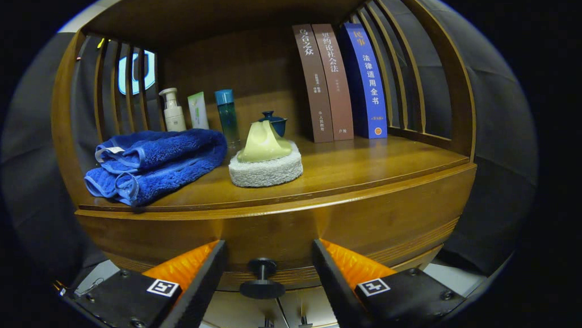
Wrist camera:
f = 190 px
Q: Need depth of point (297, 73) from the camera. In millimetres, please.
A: approximately 422 millimetres
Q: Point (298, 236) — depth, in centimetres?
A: approximately 12.4 centimetres
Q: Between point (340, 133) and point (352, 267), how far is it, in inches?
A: approximately 10.3 inches
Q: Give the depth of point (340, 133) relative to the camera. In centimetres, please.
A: approximately 31.1 centimetres
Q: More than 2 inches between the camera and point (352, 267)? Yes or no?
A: yes
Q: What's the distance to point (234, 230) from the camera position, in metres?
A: approximately 0.119 metres
